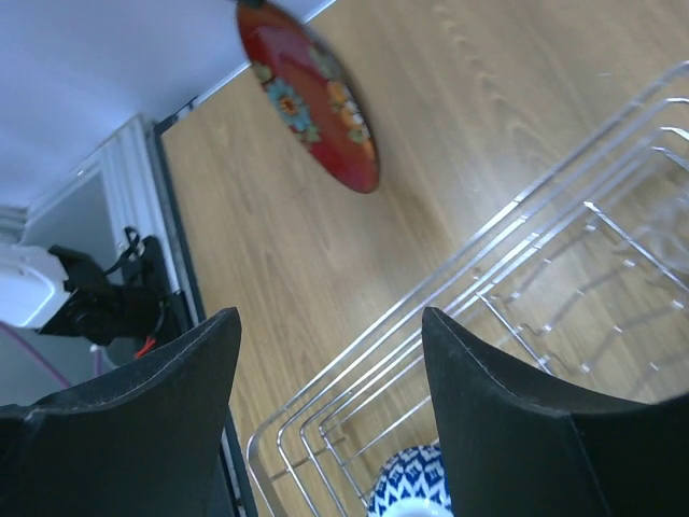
(1) The blue bowl at (415, 490) — depth, in centimetres? Write numbers in words.
Solution: Thirty-one centimetres.
(2) The spot at (565, 276) — depth, in centimetres? Write numbers in words.
Solution: Thirty-five centimetres.
(3) The spot at (188, 443) — depth, in centimetres? Write numbers in words.
Solution: Ten centimetres.
(4) The saucer at (313, 102) — depth, in centimetres? Write numbers in words.
Solution: Thirty-two centimetres.
(5) The spot at (15, 131) — depth, in centimetres? Write numbers in words.
Solution: Fifty-six centimetres.
